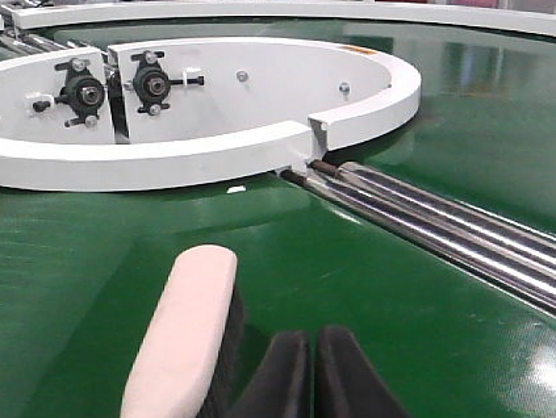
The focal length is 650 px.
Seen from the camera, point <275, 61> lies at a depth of 1105 mm.
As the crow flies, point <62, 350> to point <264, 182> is 283 mm.
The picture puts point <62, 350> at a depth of 401 mm.
